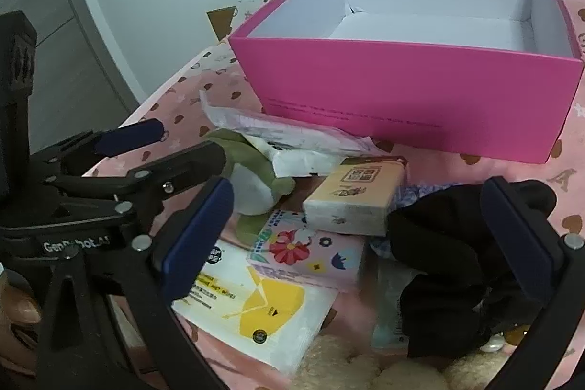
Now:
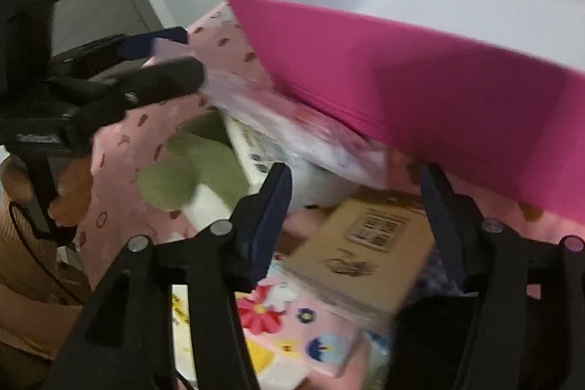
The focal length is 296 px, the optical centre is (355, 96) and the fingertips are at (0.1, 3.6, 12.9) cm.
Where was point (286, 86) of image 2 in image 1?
[275, 105]
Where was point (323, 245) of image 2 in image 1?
[329, 186]
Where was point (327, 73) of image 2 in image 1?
[310, 85]
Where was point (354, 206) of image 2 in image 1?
[343, 167]
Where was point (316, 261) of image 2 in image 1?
[327, 193]
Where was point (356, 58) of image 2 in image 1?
[331, 69]
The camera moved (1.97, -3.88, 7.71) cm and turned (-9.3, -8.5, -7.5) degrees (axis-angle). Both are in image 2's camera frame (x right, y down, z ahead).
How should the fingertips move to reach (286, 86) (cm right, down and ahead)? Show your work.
Match in image 1: (275, 105)
Lens distortion: small
With the camera's turn undone = (275, 105) rotated by (9.3, 8.5, 7.5) degrees = (323, 50)
Disparity in x = 323 - 286 = 37 px
Pixels from centre = 323 - 355 = -32 px
Depth = (focal length × move right - pixels from centre × move ahead) / disparity = (296 × 1.97 - (-32) × 7.71) / 37 = (583.12 - (-246.72)) / 37 = 829.84 / 37 = 22.4 cm
Right of the camera = (x - centre x) × depth / focal length = (286 - 355) × 22.4 / 296 = -5.2 cm
Down from the camera = (y - centre y) × depth / focal length = (86 - 96) × 22.4 / 296 = -0.8 cm
From the fingertips = (right, down, depth) - fingertips = (-5.2, -0.8, 22.4) - (0.1, 3.6, 12.9) = (-5.3, -4.4, 9.5) cm
Between the fingers? no
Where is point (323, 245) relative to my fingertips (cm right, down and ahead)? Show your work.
Match in image 1: (329, 186)
Lens distortion: too large to triangulate
Depth by eye ≈ 12.0 cm
Right of the camera ≈ -1.4 cm
Down from the camera ≈ 6.6 cm
From the fingertips = (right, down, depth) - fingertips = (-1.4, 6.6, 12.0) - (0.1, 3.6, 12.9) = (-1.5, 3.0, -0.9) cm
Between the fingers? no
